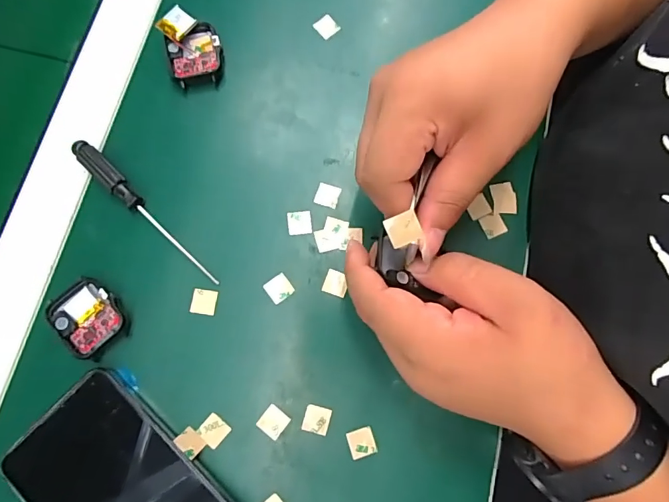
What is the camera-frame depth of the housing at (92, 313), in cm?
27.4
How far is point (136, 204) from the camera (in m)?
0.285
